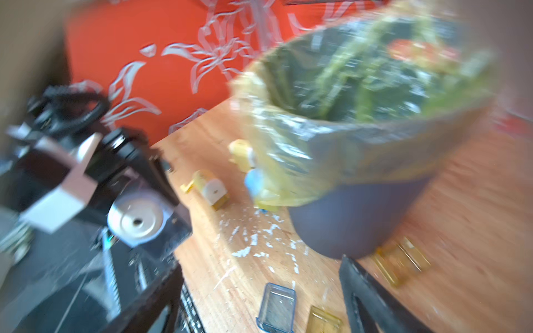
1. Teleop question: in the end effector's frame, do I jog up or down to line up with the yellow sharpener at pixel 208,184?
In gripper coordinates, the vertical direction toward the yellow sharpener at pixel 208,184 is down.
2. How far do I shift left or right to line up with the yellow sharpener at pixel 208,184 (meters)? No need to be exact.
Roughly 0.11 m to the left for the yellow sharpener at pixel 208,184.
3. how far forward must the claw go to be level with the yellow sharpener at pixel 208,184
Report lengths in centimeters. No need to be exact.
Roughly 27 cm.
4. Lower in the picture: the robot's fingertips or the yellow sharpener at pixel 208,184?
The robot's fingertips are lower in the picture.
